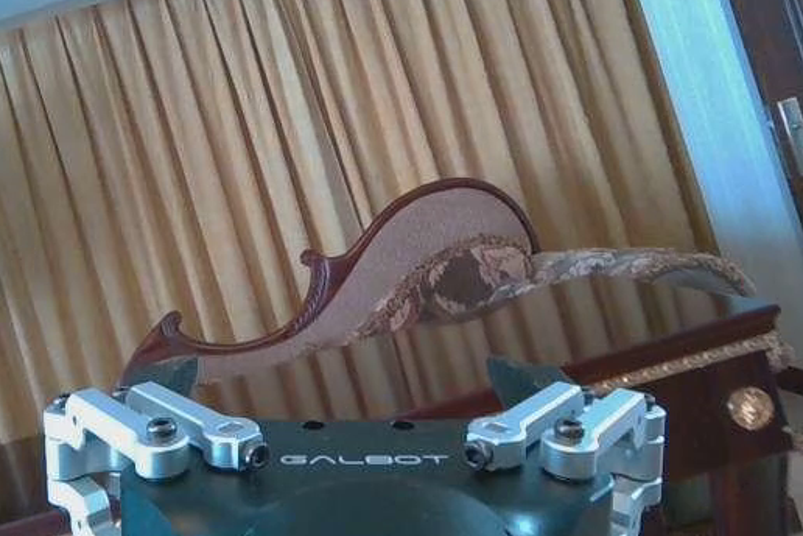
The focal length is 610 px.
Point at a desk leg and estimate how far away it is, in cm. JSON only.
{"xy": [747, 491], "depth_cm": 65.8}
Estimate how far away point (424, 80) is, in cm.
280.3
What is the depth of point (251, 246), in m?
2.786
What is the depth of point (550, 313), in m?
0.869
